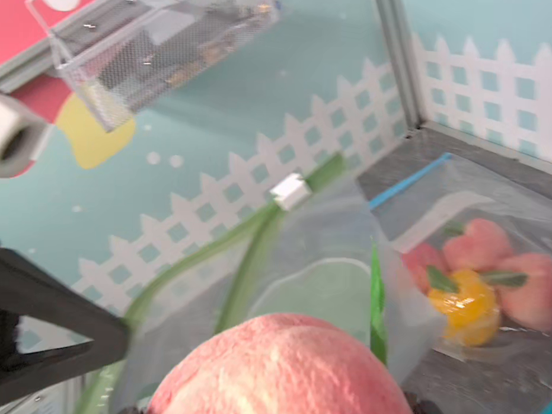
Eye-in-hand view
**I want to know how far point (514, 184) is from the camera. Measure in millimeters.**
About 557 mm.

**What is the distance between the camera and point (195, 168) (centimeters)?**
About 68.6 cm.

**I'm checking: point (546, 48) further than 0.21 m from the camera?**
Yes.

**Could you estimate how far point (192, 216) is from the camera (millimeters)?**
About 715 mm.

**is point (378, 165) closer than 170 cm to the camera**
Yes.

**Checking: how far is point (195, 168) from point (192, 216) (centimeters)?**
About 8.4 cm.

